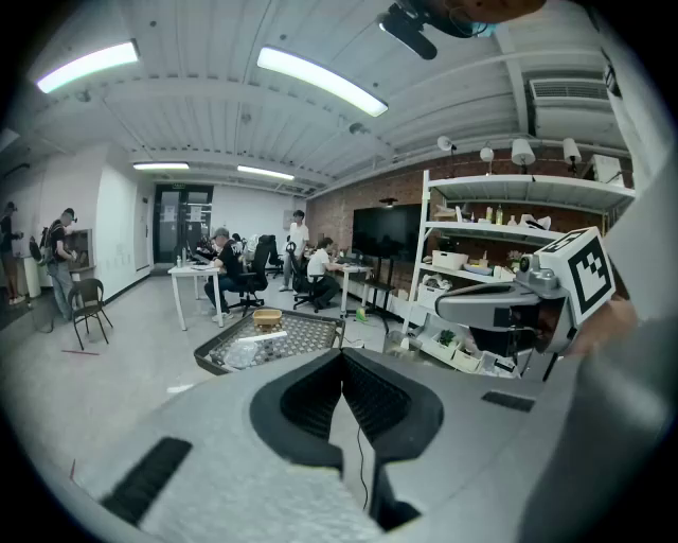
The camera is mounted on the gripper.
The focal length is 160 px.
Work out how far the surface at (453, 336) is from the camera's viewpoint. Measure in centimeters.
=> Approx. 148.0cm
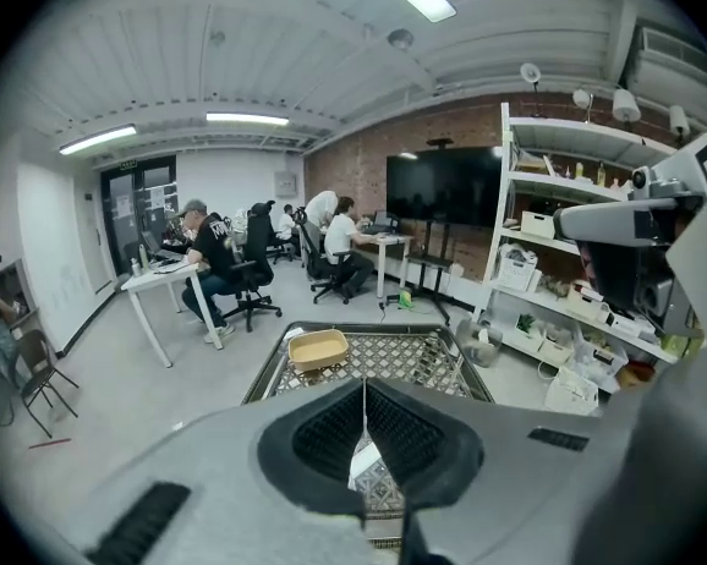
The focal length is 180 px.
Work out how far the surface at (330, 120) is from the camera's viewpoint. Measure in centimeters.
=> Approx. 293.0cm
